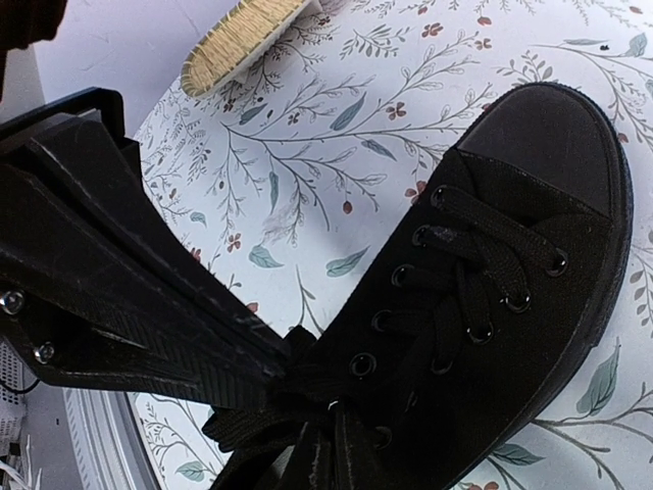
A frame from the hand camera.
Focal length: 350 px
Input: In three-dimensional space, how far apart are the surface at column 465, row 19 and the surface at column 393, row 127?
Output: 10.5 cm
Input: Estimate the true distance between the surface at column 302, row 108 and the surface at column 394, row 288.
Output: 18.6 cm
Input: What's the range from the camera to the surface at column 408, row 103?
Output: 19.8 cm
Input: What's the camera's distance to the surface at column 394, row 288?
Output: 11.6 cm
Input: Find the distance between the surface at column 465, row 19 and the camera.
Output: 19.7 cm
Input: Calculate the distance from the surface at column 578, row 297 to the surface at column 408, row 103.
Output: 15.3 cm
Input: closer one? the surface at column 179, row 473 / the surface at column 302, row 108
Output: the surface at column 179, row 473
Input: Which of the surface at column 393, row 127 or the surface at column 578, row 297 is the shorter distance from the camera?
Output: the surface at column 578, row 297
